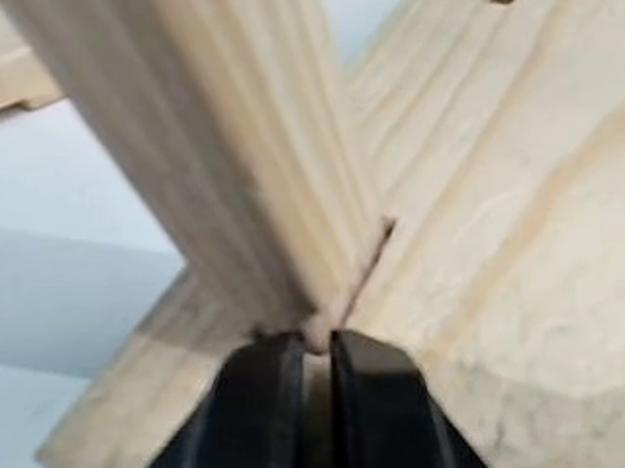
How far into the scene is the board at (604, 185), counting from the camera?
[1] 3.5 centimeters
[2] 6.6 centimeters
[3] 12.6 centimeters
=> 3
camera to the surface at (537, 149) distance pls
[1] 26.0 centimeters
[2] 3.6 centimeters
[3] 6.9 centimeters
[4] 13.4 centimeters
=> 4
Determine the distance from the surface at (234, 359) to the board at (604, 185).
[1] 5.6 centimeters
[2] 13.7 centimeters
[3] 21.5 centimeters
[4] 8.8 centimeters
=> 4
